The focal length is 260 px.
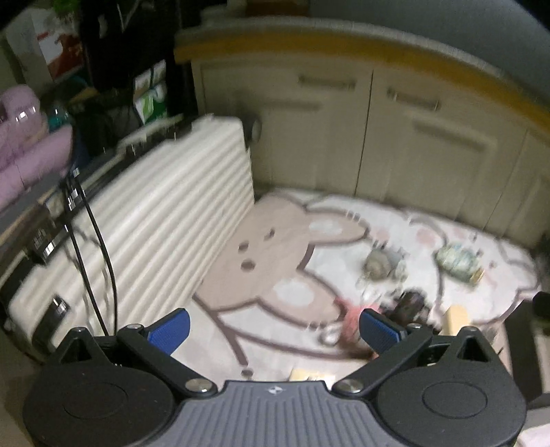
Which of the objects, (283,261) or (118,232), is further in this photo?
(283,261)

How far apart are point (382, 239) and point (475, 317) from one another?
0.760 ft

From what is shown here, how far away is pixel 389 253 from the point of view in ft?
1.27

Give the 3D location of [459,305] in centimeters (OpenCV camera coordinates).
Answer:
(29.0, 8.4, 32.9)

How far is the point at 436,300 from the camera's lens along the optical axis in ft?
1.20

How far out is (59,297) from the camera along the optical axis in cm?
16.7

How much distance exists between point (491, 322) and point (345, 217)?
0.36m

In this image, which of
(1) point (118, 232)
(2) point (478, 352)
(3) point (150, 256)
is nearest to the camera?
(2) point (478, 352)

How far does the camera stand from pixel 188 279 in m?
0.39

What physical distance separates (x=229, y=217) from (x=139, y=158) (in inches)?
7.74

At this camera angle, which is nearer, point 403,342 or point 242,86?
point 403,342

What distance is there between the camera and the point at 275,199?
54.7 cm

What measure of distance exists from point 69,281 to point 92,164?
223 mm

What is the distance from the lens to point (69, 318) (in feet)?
0.58

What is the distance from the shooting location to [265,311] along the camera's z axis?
363mm

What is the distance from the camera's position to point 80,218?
0.22m

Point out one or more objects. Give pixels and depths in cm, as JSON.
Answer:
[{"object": "white ribbed suitcase", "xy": [148, 234], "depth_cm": 28.6}, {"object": "dark toy", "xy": [410, 305], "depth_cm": 30.8}, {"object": "grey plush", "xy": [380, 266], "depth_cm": 38.1}, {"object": "pouch", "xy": [459, 263], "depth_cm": 38.6}]

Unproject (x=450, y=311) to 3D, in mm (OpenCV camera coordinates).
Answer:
(265, 89, 322)
